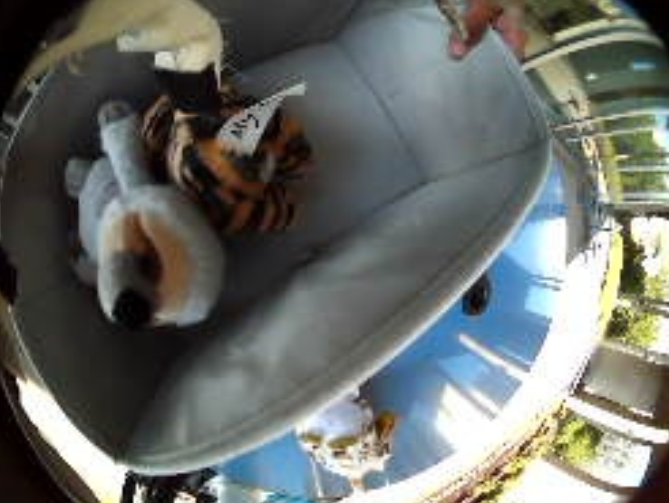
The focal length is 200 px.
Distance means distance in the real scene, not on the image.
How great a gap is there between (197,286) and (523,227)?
0.498 meters

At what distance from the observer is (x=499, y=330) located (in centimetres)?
31.6

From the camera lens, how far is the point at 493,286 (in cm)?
29.3

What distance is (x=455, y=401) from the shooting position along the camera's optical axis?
310 millimetres

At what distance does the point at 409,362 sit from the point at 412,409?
111 mm

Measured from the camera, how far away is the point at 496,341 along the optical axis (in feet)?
1.043

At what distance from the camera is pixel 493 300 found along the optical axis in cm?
29.7

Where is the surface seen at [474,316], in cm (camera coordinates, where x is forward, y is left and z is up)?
(28.6, -23.1, -11.1)

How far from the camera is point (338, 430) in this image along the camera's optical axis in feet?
0.554

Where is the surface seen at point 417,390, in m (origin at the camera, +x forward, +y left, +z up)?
(0.272, -0.128, -0.222)

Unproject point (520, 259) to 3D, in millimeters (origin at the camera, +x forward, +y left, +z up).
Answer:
(312, -372, -20)

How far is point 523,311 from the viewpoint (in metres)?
0.339

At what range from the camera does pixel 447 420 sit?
31.5 cm

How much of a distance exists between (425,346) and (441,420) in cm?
23.3

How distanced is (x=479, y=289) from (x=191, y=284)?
35.2 cm

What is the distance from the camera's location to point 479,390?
0.332m

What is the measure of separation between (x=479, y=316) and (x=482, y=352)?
0.091 metres
